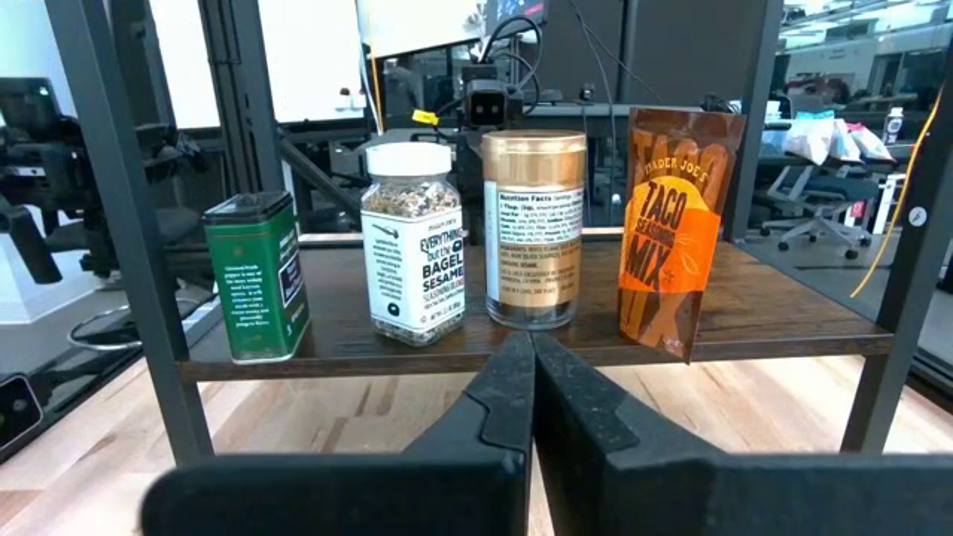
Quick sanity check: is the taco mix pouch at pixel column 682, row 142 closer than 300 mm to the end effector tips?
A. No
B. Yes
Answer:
B
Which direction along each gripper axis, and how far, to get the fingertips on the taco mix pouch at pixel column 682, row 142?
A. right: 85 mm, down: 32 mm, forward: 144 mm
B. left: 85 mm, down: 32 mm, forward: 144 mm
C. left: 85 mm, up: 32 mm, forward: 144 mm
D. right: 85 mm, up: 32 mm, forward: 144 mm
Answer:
D
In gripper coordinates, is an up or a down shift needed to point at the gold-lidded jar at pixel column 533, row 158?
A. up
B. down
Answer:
A
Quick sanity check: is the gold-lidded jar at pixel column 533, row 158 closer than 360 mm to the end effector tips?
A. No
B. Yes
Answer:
B
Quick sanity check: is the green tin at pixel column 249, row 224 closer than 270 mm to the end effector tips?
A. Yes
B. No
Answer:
A
